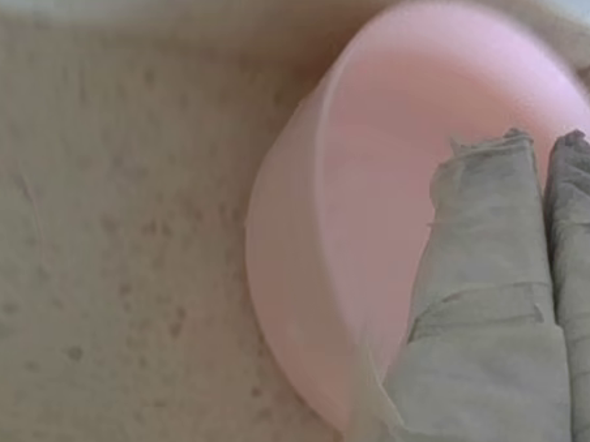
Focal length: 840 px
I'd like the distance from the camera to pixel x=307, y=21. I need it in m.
Depth: 0.225 meters.
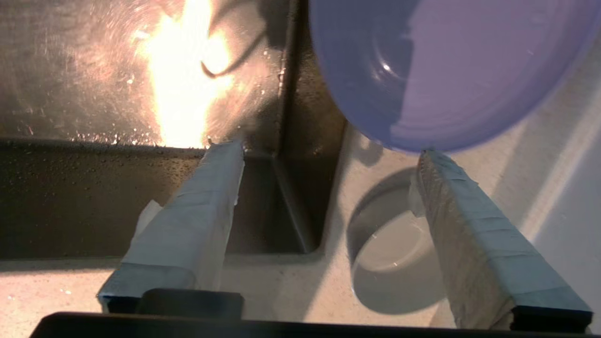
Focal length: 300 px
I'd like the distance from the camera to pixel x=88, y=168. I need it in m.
Depth: 0.374 meters.
